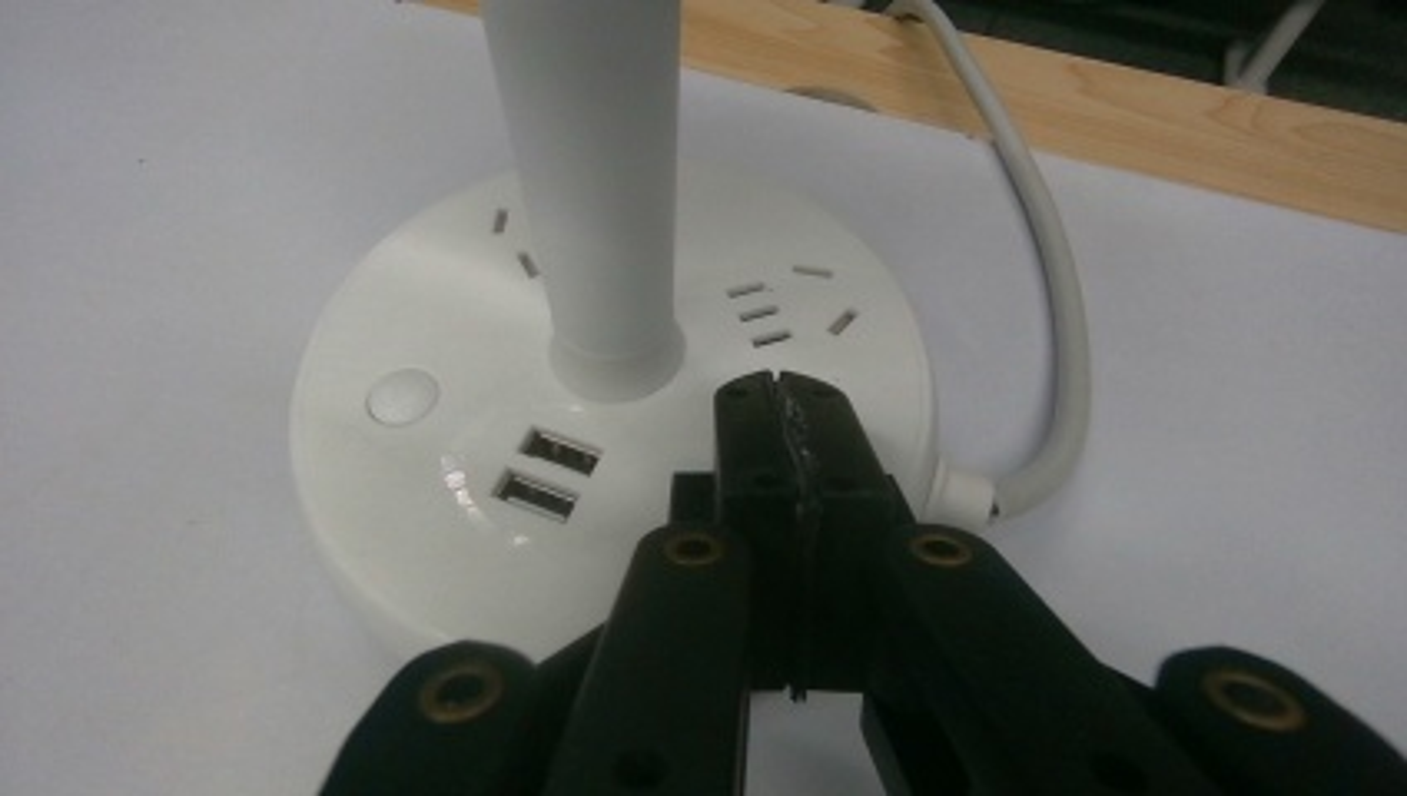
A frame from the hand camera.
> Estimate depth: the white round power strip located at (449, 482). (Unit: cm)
12
